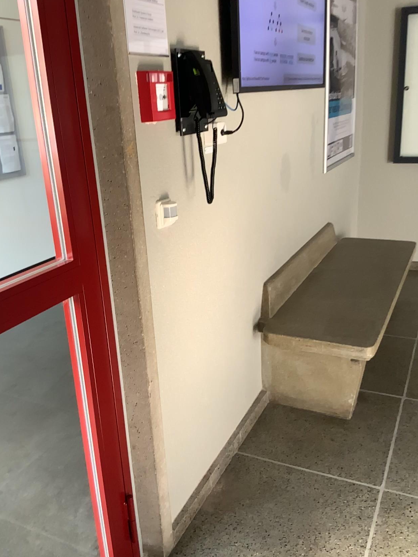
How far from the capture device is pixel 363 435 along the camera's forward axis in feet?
7.92

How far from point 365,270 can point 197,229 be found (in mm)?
1555

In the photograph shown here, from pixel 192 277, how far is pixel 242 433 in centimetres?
91

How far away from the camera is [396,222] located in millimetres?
4413

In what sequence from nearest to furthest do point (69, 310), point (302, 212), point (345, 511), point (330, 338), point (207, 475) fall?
point (69, 310) → point (345, 511) → point (207, 475) → point (330, 338) → point (302, 212)

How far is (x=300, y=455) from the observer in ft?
7.56

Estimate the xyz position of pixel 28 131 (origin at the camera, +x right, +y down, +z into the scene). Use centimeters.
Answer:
(-155, -127, 464)

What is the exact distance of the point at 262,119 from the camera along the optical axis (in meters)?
2.40

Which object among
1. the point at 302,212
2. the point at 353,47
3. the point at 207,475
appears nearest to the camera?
the point at 207,475

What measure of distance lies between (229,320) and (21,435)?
115 cm

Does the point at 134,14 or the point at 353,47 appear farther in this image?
the point at 353,47

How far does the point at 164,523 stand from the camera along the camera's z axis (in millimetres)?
1804

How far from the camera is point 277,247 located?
277 cm

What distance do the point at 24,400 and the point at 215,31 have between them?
6.73ft

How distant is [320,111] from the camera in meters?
3.23

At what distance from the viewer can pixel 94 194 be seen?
143 centimetres

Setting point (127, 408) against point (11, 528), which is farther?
point (11, 528)

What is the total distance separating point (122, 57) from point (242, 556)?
1596 mm

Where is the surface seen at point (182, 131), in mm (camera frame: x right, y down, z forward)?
(-83, -457, 1672)

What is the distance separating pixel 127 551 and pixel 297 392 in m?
1.17

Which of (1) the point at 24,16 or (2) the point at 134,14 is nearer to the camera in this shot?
(1) the point at 24,16

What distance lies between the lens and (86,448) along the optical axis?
5.11ft

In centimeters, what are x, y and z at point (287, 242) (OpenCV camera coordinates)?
(43, -20, 293)
